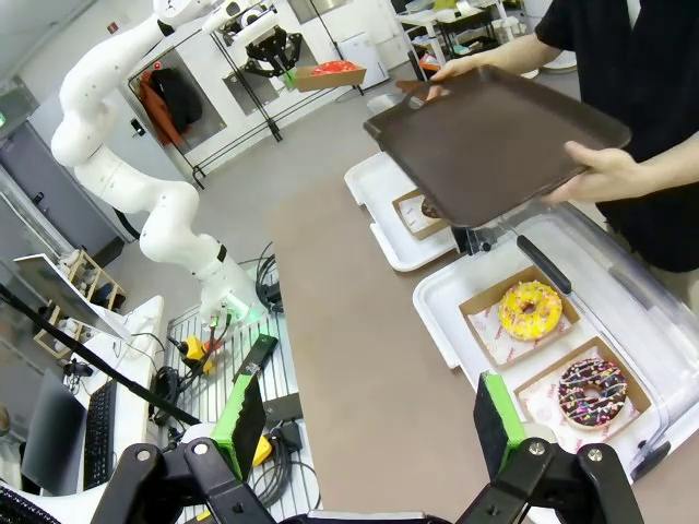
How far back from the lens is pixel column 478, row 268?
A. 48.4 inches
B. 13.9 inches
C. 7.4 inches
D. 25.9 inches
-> D
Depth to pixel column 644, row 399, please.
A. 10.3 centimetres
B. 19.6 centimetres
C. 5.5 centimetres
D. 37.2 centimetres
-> D
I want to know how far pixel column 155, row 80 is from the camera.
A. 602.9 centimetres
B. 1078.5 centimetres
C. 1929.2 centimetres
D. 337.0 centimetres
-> D
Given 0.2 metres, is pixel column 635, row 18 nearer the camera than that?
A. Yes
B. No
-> B
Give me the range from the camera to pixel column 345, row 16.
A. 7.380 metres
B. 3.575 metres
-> B
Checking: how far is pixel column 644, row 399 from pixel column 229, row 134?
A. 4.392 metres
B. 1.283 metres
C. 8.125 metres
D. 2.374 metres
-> A
